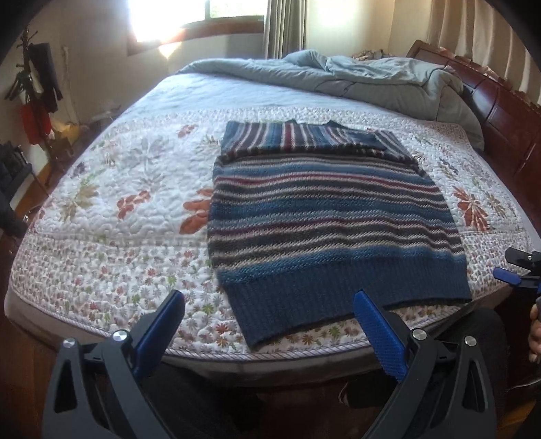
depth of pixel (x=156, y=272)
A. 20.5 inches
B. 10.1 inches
B
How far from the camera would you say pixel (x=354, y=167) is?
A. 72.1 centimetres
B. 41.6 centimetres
B
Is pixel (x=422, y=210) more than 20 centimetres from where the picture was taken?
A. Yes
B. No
A
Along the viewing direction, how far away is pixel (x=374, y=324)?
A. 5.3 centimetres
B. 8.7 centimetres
B
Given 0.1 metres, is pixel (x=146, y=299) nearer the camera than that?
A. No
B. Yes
A
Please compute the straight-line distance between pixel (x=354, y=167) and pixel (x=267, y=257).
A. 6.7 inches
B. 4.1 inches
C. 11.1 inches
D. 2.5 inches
C
